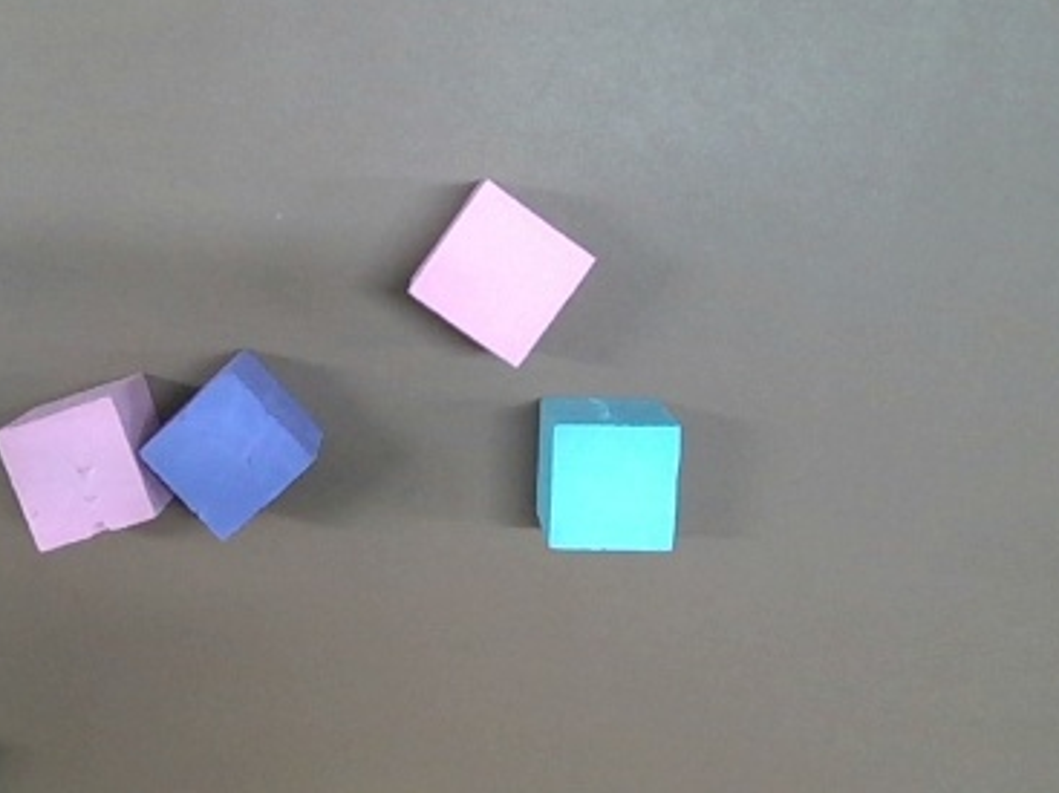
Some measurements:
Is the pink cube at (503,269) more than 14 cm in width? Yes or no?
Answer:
no
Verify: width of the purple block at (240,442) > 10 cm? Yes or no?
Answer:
no
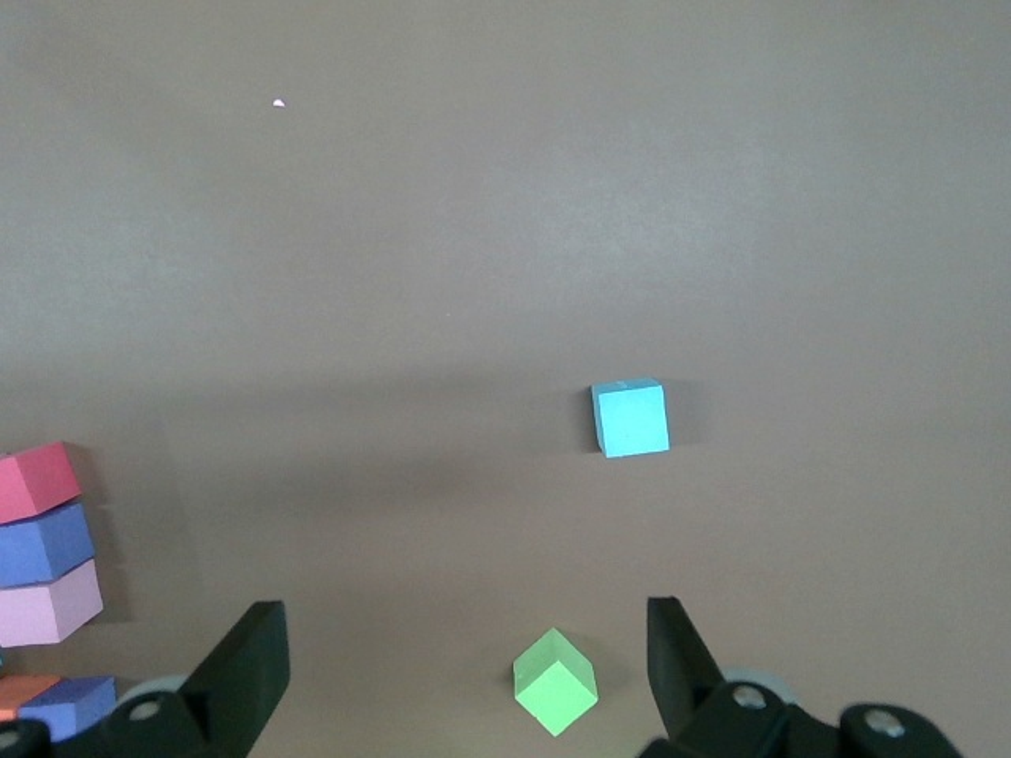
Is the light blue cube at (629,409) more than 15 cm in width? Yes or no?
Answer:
no
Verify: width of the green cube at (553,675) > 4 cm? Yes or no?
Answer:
yes
